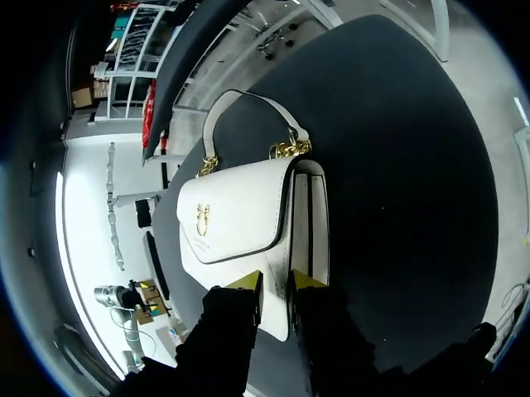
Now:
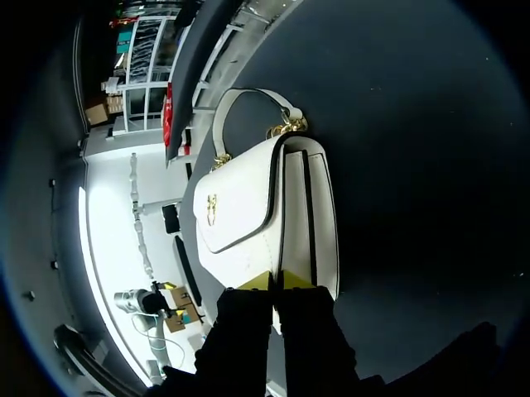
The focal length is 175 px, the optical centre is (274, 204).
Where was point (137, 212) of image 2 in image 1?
[111, 204]
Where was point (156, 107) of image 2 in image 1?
[140, 95]
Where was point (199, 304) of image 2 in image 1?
[167, 298]
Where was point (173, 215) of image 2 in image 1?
[145, 209]
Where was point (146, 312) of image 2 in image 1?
[125, 307]
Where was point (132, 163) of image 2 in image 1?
[110, 153]
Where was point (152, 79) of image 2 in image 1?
[140, 68]
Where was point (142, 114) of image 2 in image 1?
[125, 101]
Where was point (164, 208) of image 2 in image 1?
[137, 202]
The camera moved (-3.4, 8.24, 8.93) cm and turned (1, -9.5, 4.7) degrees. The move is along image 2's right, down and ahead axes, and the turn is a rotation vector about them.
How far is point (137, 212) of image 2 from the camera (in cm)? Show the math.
Match in image 1: (111, 204)
Lens distortion: too large to triangulate
Estimated depth ≈ 175.4 cm
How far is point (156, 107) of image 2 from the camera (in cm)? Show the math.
Match in image 1: (140, 95)
Lens distortion: too large to triangulate
Estimated depth ≈ 269.6 cm
